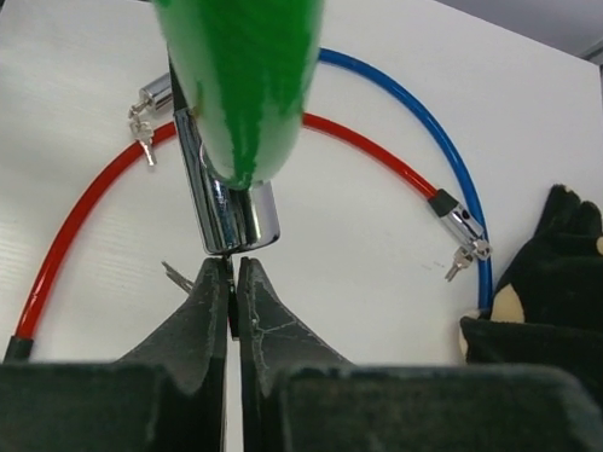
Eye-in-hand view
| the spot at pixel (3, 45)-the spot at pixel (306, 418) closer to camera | the spot at pixel (306, 418) |
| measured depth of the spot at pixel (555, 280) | 493 mm |
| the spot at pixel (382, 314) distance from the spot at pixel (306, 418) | 480 mm |
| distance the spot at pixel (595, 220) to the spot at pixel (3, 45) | 604 mm |
